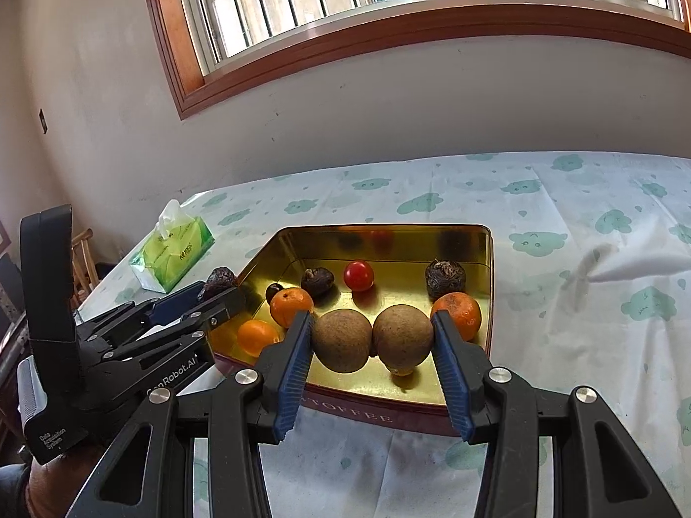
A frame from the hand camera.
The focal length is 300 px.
A grasp on the red tomato near (x=358, y=275) requires a jaw opening of about 2.9 centimeters.
The brown fruit near (x=402, y=329) has a width of 2.3 centimeters.
The cloth near (x=632, y=271) is at a depth of 22.1 centimeters.
The estimated distance from the red tomato near (x=358, y=275) to the tray near (x=399, y=251) is 5.4 centimeters.
The cloth near (x=632, y=271) lies at a distance from the brown fruit near (x=402, y=329) of about 27.8 centimeters.
